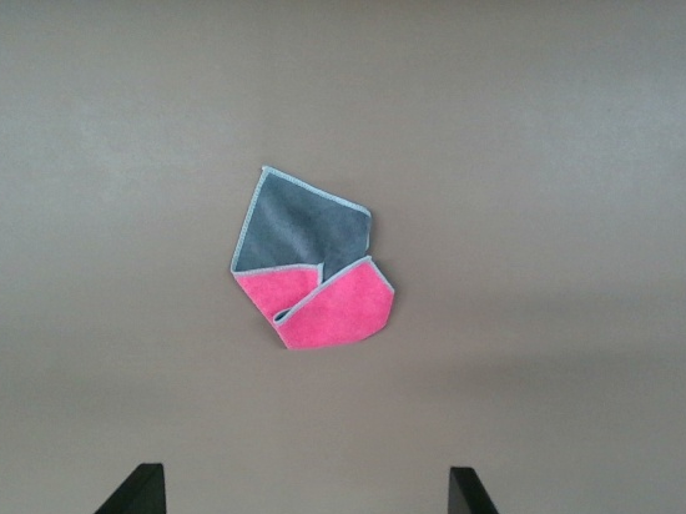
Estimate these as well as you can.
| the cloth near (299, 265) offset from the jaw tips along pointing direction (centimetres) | 40.2 |
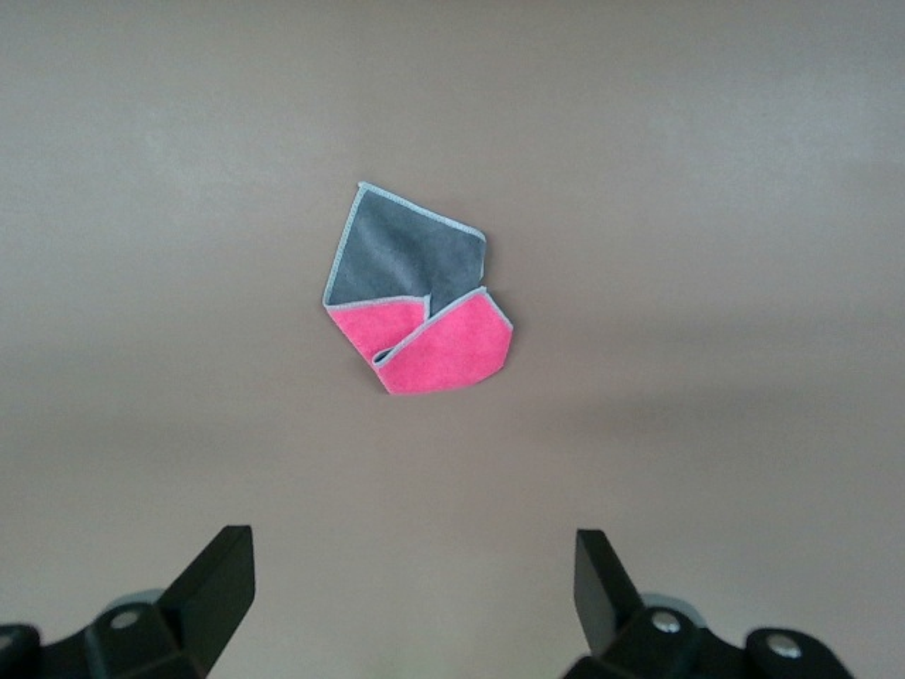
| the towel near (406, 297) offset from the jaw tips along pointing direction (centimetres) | 38.8 |
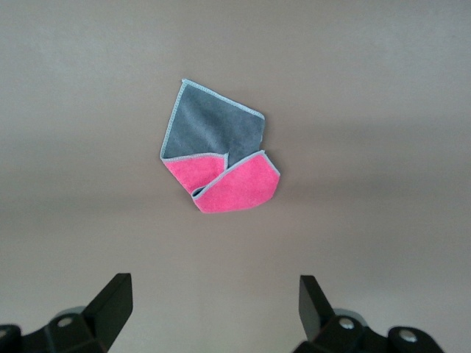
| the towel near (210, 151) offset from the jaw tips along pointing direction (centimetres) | 29.3 |
